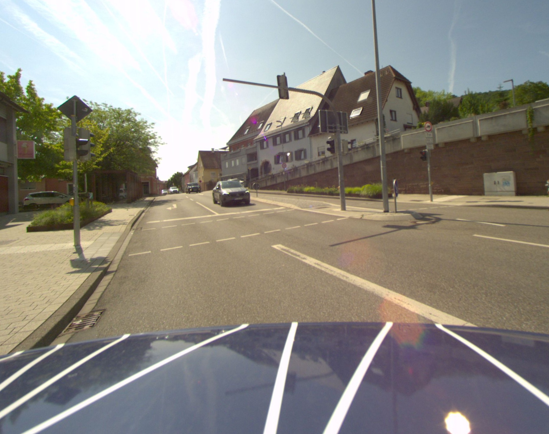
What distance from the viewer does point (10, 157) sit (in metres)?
15.2

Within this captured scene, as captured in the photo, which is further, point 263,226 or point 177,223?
point 177,223

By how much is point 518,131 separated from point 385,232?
12373mm

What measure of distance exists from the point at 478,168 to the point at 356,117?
1558cm

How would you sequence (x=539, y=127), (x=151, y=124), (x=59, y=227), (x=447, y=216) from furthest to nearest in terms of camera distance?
1. (x=151, y=124)
2. (x=539, y=127)
3. (x=59, y=227)
4. (x=447, y=216)

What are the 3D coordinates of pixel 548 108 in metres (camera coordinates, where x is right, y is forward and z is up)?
(13.50, 12.18, 5.24)

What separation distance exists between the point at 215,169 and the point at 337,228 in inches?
2534

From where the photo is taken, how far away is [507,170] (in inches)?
568

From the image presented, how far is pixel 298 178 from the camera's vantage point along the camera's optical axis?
32.5m

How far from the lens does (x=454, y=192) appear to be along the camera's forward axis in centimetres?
1704

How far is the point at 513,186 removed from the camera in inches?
553

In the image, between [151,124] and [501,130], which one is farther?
[151,124]

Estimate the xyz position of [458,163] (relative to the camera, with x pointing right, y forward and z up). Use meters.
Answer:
(11.69, 16.53, 3.31)

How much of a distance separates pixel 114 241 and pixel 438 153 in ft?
60.8

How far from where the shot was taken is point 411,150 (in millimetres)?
19250

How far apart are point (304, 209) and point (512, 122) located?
12098mm

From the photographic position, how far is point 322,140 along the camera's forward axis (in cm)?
3431

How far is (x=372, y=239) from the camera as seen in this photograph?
23.2 ft

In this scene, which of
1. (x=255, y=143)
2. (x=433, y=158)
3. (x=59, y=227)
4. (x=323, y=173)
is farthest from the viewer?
(x=255, y=143)

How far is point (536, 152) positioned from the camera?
43.2 feet

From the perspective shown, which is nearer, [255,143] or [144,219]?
[144,219]

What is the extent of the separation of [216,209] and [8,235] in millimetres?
8841

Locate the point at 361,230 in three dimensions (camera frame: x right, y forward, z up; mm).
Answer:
(2621, 8201, -378)
